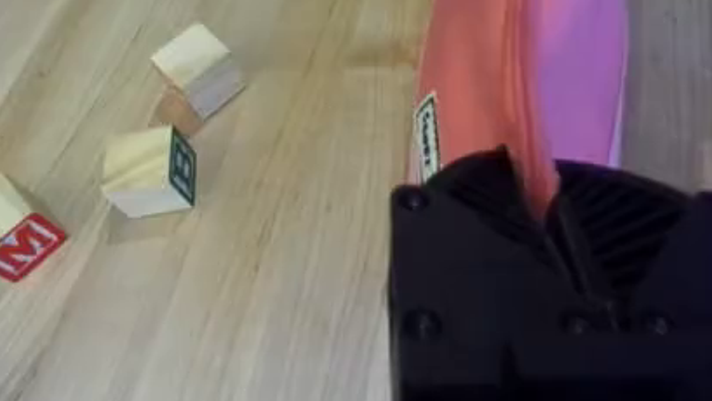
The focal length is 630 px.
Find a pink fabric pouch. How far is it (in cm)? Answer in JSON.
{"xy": [521, 65], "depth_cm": 19.4}
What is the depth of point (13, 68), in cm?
35.7
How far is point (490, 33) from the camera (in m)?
0.21
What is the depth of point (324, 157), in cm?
29.9
